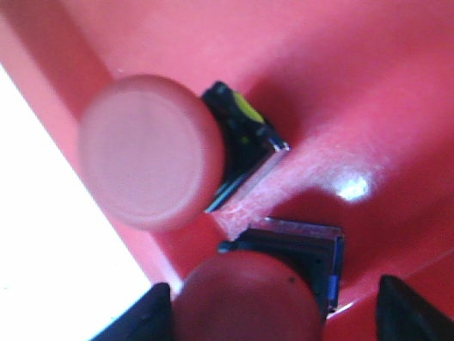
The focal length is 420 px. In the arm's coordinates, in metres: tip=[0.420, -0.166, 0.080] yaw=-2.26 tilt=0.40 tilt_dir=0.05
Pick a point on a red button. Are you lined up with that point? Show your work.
Red button: at (247, 314)
Going straight down, the gripper lands at: (283, 312)
Gap right in the image ≈ -0.003 m
Gap up in the image ≈ 0.007 m
Image right, in the arm's axes = (cos(yaw), sin(yaw)) = (cos(-2.26), sin(-2.26)) = (-0.636, -0.772)
Image up, in the arm's axes = (-sin(yaw), cos(yaw)) = (0.772, -0.636)
Move = gap right × image right + gap up × image up = -0.003 × (-0.636, -0.772) + 0.007 × (0.772, -0.636) = (0.007, -0.002) m
Target = tip + move = (0.420, -0.166) + (0.007, -0.002) = (0.427, -0.168) m
Length of the move = √(0.007² + (-0.002)²) = 0.007 m
Lined up (within 0.02 m)? 0.007 < 0.02, so yes
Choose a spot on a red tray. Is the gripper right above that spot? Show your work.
Red tray: at (409, 107)
Going straight down, the gripper lands at: (283, 312)
Gap right in the image ≈ 0.034 m
Gap up in the image ≈ 0.061 m
Image right, in the arm's axes = (cos(yaw), sin(yaw)) = (cos(-2.26), sin(-2.26)) = (-0.636, -0.772)
Image up, in the arm's axes = (-sin(yaw), cos(yaw)) = (0.772, -0.636)
Move = gap right × image right + gap up × image up = 0.034 × (-0.636, -0.772) + 0.061 × (0.772, -0.636) = (0.025, -0.065) m
Target = tip + move = (0.420, -0.166) + (0.025, -0.065) = (0.445, -0.231) m
Length of the move = √(0.025² + (-0.065)²) = 0.070 m
Lined up (within 0.02 m)? 0.070 ≥ 0.02, so no
